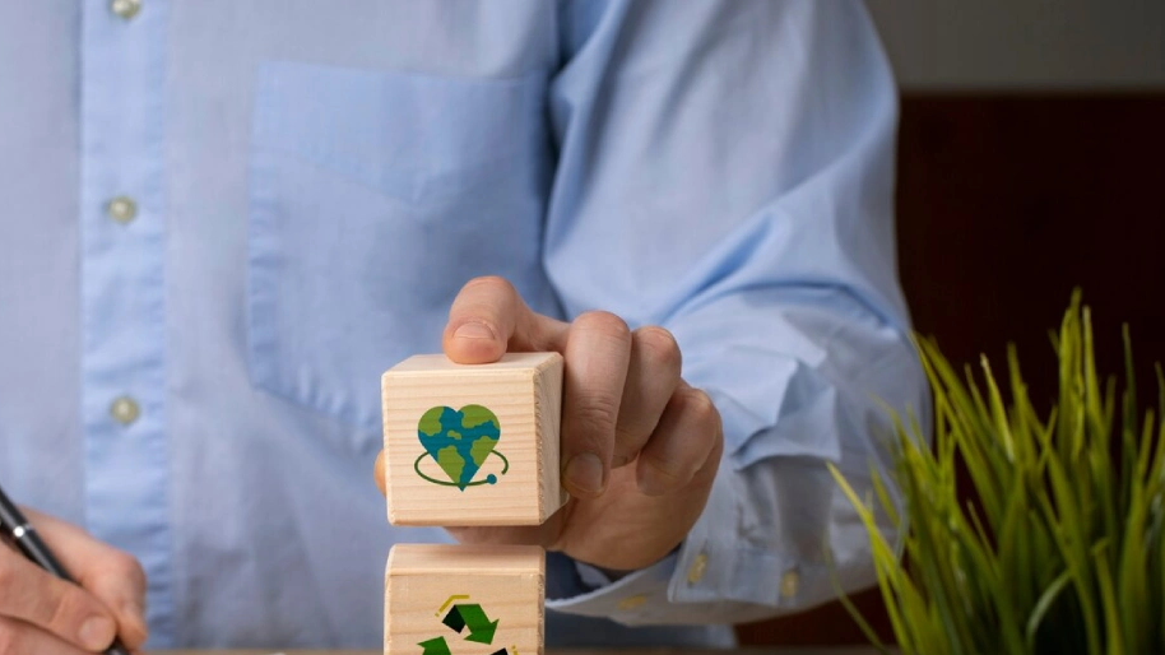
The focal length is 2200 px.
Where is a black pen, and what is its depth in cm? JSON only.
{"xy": [19, 532], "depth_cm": 77.4}
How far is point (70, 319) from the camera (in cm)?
94.9
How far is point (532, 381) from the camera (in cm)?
57.8
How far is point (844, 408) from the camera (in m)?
0.840
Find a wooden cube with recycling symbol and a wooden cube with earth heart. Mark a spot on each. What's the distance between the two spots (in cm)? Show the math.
Wooden cube with recycling symbol: at (464, 632), depth: about 59.4 cm
Wooden cube with earth heart: at (473, 440), depth: about 58.2 cm
Gap across the image: about 5.2 cm
Depth gap = 59.4 - 58.2 = 1.2 cm
Total distance = sqrt(gap across the image^2 + depth gap^2) = sqrt(5.2^2 + 1.2^2) = 5.3 cm
